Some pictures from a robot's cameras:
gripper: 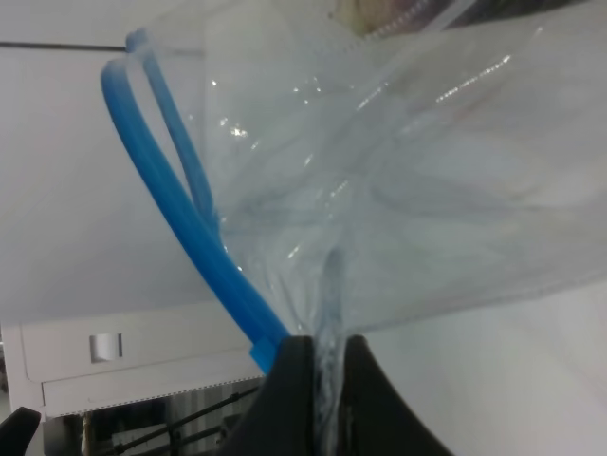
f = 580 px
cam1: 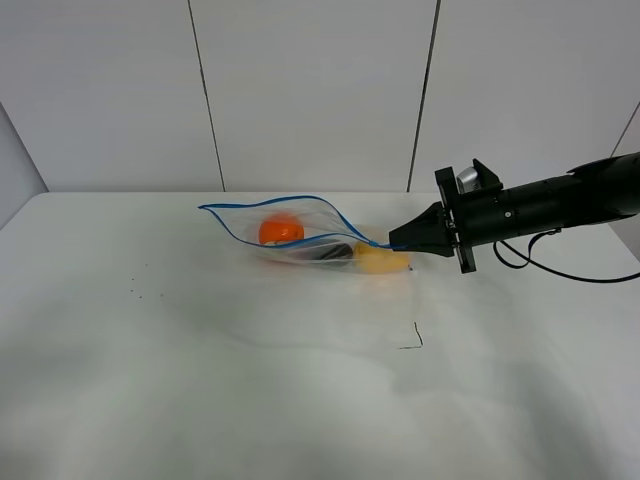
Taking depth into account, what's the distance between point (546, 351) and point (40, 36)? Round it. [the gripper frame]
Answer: 22 inches
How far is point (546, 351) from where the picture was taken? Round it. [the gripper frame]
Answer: 11 inches
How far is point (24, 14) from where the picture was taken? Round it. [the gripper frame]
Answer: 23 inches
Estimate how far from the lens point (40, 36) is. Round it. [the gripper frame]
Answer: 24 inches
